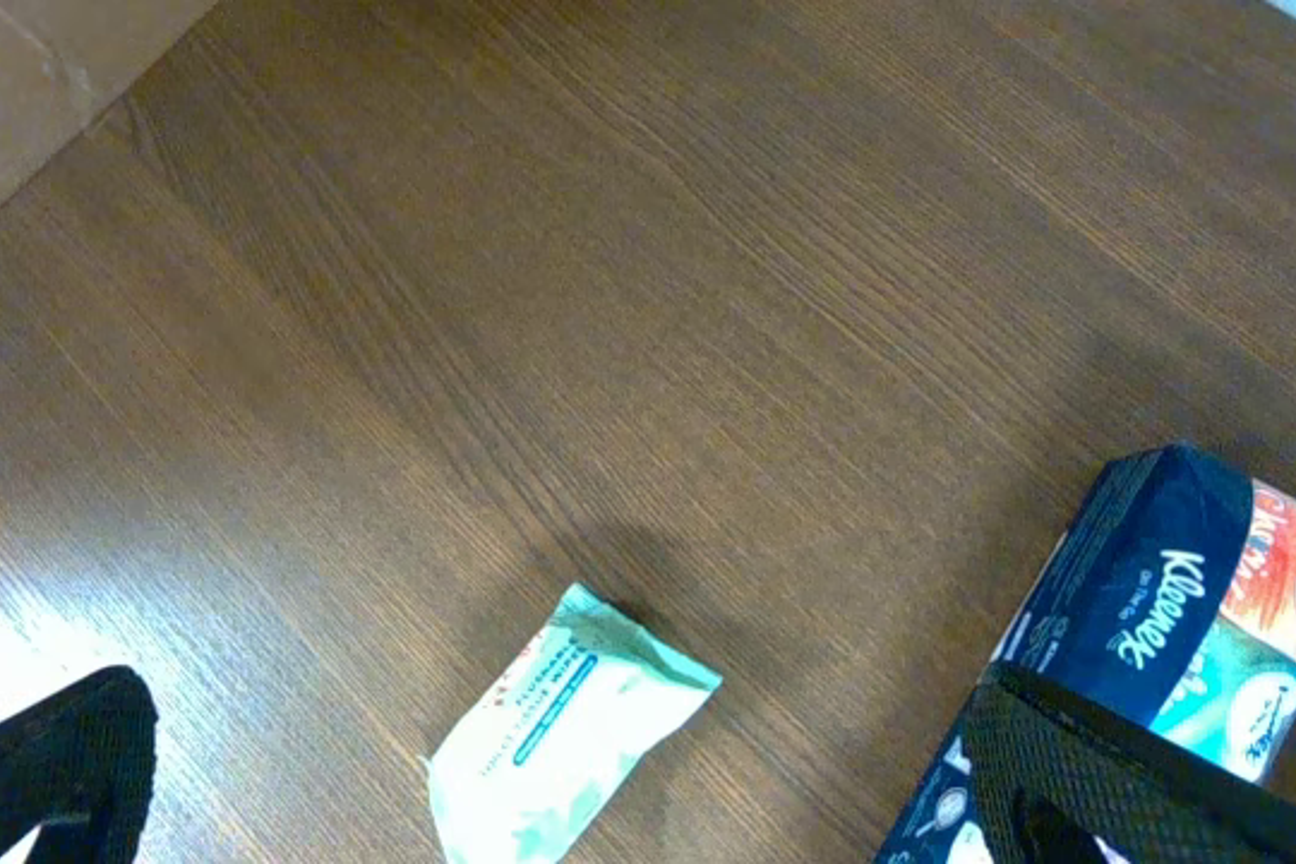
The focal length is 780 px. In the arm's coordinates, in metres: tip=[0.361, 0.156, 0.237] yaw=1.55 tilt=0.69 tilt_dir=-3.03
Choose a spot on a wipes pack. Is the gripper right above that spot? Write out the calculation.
Wipes pack: at (596, 692)
Where the gripper would land: (645, 645)
Offset right in the image ≈ -0.018 m
Offset up in the image ≈ -0.016 m
Image right, in the arm's axes = (cos(yaw), sin(yaw)) = (cos(1.55), sin(1.55)) = (0.021, 1.000)
Image up, in the arm's axes = (-sin(yaw), cos(yaw)) = (-1.000, 0.021)
Move = offset right * image right + offset up * image up = -0.018 * (0.021, 1.000) + (-0.016) * (-1.000, 0.021) = (0.016, -0.018) m
New position = tip + move = (0.361, 0.156) + (0.016, -0.018) = (0.377, 0.138) m
Length of the move = sqrt(0.016^2 + (-0.018)^2) = 0.024 m
Lined up (within 0.02 m)? 0.024 >= 0.02, so no
